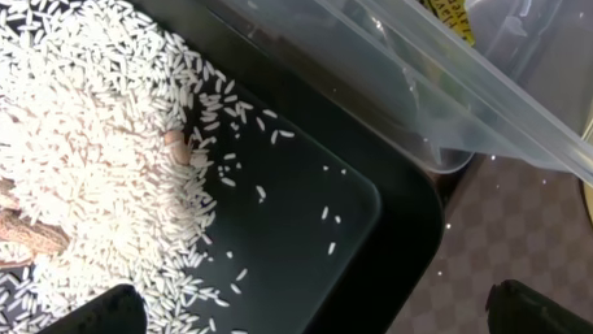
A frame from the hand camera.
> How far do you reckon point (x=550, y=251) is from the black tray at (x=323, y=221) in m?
0.136m
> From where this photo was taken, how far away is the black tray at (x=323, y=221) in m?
0.202m
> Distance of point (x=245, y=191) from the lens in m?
0.193m
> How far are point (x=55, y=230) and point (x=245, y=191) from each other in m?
0.079m
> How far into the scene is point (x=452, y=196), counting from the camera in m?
0.216m
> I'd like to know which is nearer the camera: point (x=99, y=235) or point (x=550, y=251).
point (x=99, y=235)
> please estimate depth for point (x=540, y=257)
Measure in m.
0.231m
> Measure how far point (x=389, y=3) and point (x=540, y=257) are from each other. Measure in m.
0.198m
